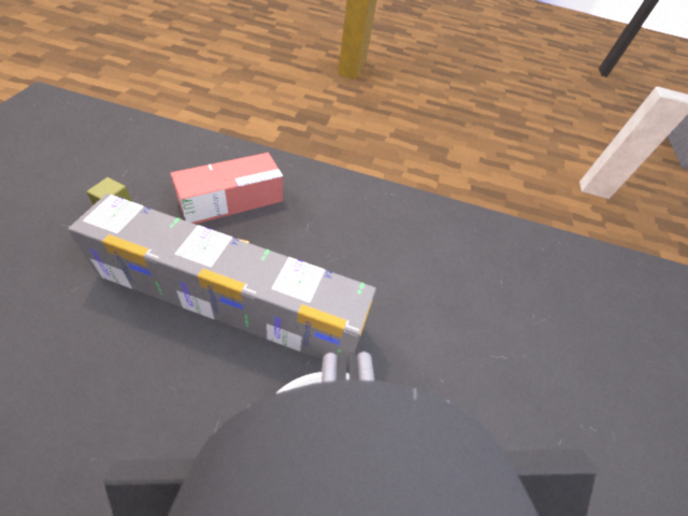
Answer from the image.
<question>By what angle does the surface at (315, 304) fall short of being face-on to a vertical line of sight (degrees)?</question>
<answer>Approximately 0°</answer>
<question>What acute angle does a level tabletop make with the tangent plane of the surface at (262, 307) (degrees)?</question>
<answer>Approximately 90°</answer>
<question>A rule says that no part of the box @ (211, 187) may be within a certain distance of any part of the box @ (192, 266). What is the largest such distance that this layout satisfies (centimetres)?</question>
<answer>Approximately 4 cm</answer>
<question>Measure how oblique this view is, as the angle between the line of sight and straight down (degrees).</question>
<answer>Approximately 38°</answer>
